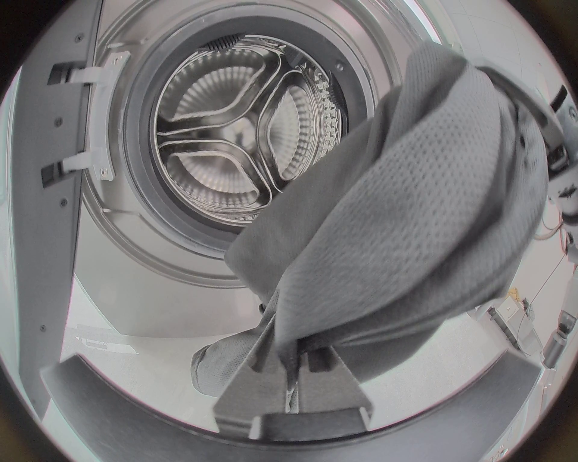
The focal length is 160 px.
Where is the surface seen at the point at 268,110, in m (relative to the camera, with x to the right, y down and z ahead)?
(-0.055, -0.321, 0.353)

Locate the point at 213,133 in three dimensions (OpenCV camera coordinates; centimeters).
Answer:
(-19.3, -25.0, 33.5)

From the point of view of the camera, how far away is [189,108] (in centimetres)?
28.4

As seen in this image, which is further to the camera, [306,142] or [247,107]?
[306,142]

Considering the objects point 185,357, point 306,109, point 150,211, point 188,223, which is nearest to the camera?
point 150,211

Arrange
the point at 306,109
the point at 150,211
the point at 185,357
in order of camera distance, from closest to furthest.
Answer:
the point at 150,211 < the point at 185,357 < the point at 306,109

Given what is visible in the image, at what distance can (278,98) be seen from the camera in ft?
1.151

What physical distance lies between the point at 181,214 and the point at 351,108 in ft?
0.946

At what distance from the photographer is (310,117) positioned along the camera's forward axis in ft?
1.402

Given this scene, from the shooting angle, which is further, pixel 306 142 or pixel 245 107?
pixel 306 142

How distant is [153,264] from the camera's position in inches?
6.72

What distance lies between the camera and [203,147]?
35.1 centimetres

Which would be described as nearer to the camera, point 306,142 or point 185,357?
point 185,357

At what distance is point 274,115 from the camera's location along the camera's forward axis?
0.368 m

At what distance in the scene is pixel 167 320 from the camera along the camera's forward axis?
242 millimetres

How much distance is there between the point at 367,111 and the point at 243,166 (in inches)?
13.74

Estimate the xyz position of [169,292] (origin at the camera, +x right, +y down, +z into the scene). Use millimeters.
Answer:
(-193, 100, 205)

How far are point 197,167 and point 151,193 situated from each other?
11.51 inches

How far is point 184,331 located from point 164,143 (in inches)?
18.43

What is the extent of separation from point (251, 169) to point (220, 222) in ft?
0.824

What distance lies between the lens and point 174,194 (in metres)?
0.190

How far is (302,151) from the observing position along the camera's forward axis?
48.4cm

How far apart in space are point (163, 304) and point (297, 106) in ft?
1.950
